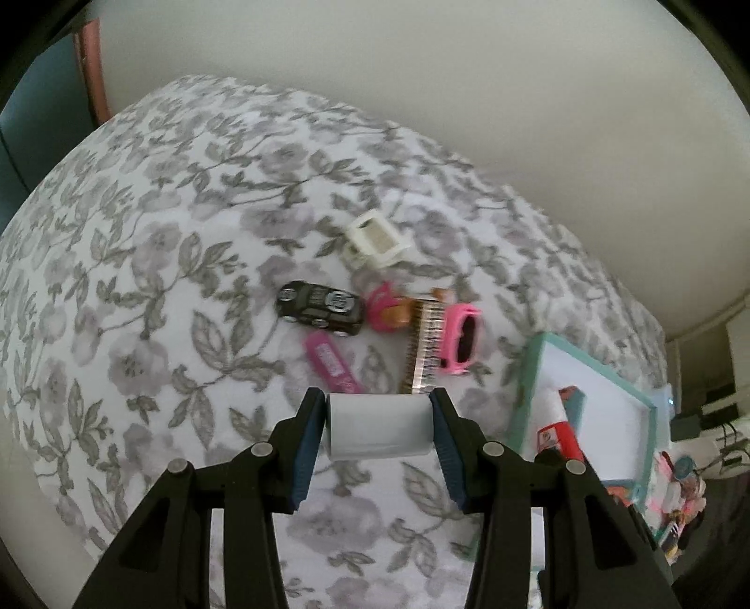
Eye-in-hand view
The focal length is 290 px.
1. Tell me how far into the scene the black toy car sits, measured from the camera. Measure in cm.
21.5 cm
2. Tell me how far into the scene the grey floral cover sits, measured from the camera. Measure in cm.
19.2 cm
3. Estimate the actual length of the black toy car. Measure in cm.
7.3 cm
4. how wide would u say the black toy car is
Measure in cm.
3.3 cm
